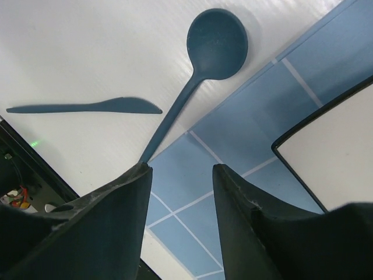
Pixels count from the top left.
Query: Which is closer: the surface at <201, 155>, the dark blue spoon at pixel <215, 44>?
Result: The dark blue spoon at pixel <215, 44>
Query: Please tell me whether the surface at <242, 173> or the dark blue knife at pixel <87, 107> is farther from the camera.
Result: The dark blue knife at pixel <87, 107>
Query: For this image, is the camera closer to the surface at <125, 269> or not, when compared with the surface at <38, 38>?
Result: Yes
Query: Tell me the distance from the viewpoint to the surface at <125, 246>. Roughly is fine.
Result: Approx. 88 mm
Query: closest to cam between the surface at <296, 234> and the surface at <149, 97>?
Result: The surface at <296, 234>
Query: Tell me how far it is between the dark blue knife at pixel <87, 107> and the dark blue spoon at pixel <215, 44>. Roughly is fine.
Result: Approx. 134 mm
